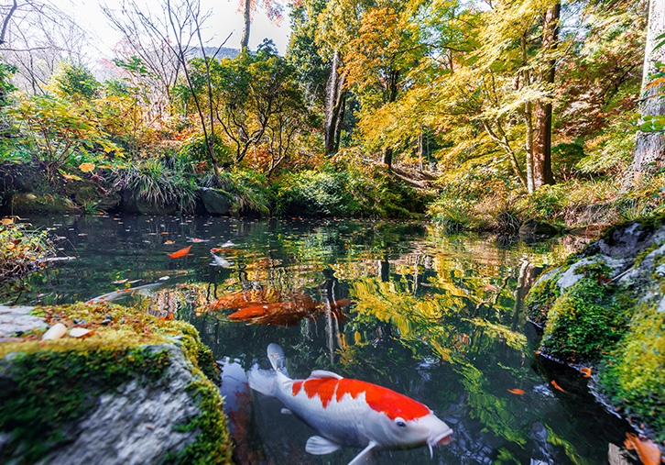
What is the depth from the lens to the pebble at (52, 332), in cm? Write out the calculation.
Edge pixels: (42, 340), (64, 324)
Physical span across the view ≈ 8.1 cm
Span in pixels = √((64 − 42)² + (340 − 324)²) = 27 px
Focal length ≈ 260 px
Depth = focal length × physical span ÷ span in pixels = 260 × 8.1 ÷ 27 = 78.0 cm
